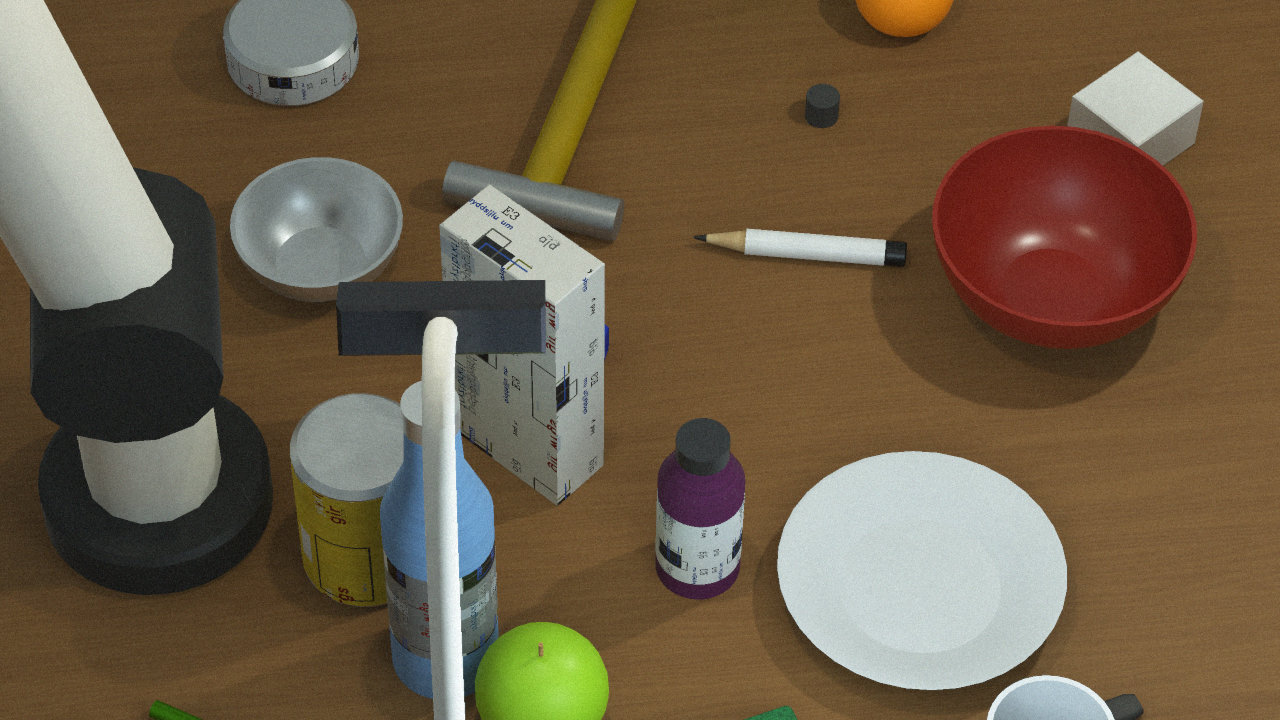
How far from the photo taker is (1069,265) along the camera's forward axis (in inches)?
79.66

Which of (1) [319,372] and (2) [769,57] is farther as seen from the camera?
(2) [769,57]

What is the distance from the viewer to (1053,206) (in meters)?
2.036

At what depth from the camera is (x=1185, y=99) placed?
81.10 inches

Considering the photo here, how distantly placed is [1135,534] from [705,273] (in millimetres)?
314

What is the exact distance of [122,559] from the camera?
1.843m

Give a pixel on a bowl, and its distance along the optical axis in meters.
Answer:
[316,227], 2.035 meters

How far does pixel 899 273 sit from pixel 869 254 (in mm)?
23

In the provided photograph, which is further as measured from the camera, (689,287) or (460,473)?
(689,287)

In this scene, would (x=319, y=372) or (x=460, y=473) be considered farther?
(x=319, y=372)

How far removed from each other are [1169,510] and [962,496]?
12.2 cm

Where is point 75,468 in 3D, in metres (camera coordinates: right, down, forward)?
(-0.322, 0.062, 1.880)

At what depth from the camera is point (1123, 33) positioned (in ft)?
7.062

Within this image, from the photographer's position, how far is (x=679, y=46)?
7.022ft

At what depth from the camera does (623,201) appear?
2.032 m

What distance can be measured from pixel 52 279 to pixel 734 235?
49.3 cm

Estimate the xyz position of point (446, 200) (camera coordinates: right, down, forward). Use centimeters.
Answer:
(-12.0, -9.9, 204.2)

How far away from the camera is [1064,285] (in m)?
2.013
